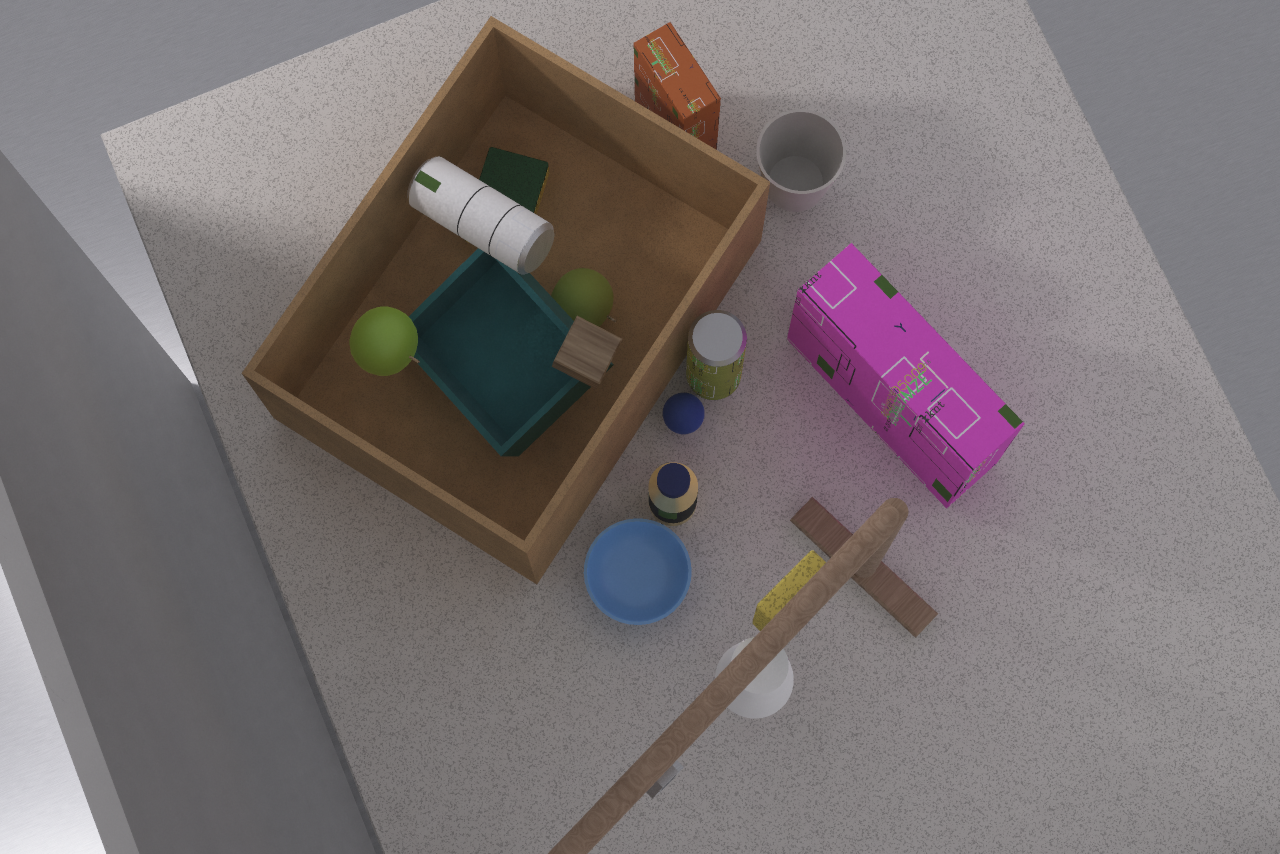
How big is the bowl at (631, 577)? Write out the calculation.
Actual span ≈ 9.9 cm
Edges: (600, 609), (675, 534)
Span in the image = sqrt((675 - 600)^2 + (609 - 534)^2) = 106 px
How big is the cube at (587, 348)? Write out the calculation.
Actual span ≈ 5.1 cm
Edges: (573, 377), (599, 327)
Span in the image = sqrt((599 - 573)^2 + (377 - 327)^2) = 56 px
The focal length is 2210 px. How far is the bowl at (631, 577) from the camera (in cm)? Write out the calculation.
Depth = focal length * actual span / span in the image = 2210 * 9.9 / 106 = 206.4 cm
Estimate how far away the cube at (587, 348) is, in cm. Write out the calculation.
Depth = focal length * actual span / span in the image = 2210 * 5.1 / 56 = 201.3 cm
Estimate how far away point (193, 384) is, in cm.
303.0
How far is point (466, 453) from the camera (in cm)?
209.8
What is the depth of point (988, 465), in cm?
202.7
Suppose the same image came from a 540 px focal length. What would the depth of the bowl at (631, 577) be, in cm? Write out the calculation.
Depth = focal length * actual span / span in the image = 540 * 9.9 / 106 = 50.4 cm
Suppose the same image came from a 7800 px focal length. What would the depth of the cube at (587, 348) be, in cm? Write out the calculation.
Depth = focal length * actual span / span in the image = 7800 * 5.1 / 56 = 710.4 cm
